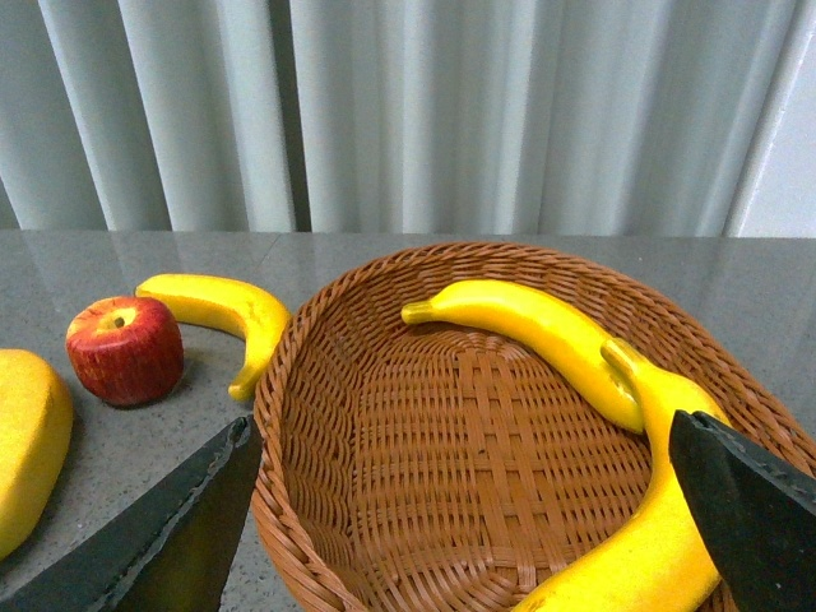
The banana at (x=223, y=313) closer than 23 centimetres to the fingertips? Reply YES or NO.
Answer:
NO
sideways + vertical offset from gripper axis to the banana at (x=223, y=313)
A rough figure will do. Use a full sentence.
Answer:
The alignment correction needed for the banana at (x=223, y=313) in the gripper frame is 15 centimetres left and 13 centimetres down.
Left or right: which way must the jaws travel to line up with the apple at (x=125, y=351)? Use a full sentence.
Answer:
To line up with the apple at (x=125, y=351), the gripper must shift left.
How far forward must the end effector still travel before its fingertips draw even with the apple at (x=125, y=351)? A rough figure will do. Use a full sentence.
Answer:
Projected onto the approach axis, the distance from the fingertips to the apple at (x=125, y=351) comes to 19 centimetres.
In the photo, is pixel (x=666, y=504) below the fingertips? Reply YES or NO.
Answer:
YES.
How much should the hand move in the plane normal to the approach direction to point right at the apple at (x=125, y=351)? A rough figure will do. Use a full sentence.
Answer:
The in-plane displacement from the gripper axis to the apple at (x=125, y=351) amounts to 19 centimetres left and 11 centimetres down.
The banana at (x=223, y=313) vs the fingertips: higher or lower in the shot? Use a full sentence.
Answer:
The banana at (x=223, y=313) is higher in the shot.
